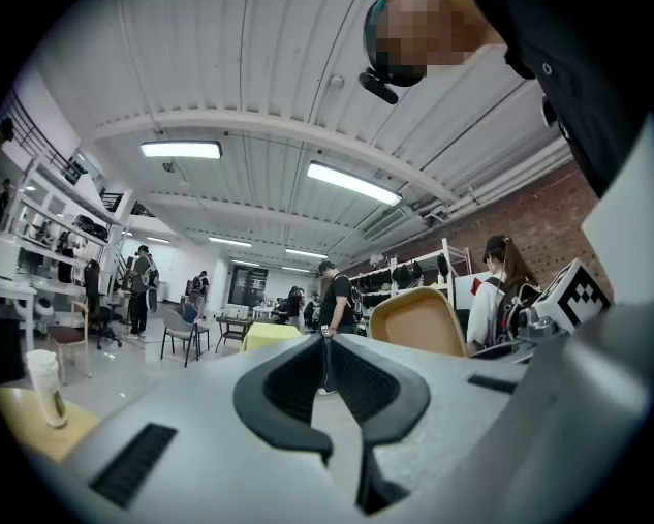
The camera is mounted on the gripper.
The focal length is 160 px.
Depth-wise, the surface at 227,347 exceeds the surface at 260,328 by 0.95 m.
The image puts the surface at 296,164 at a depth of 1.91 m.
The camera sees the surface at 353,218 at a depth of 3.19 m.
The depth of the surface at 262,170 is 2.00 m.
Relative to the camera, the surface at 229,159 sits at a depth of 1.76 m.
Measured from the camera, the surface at 247,175 is 2.08 m away.
The Euclidean distance from the surface at 229,159 to the surface at 227,347 measures 3.44 m.
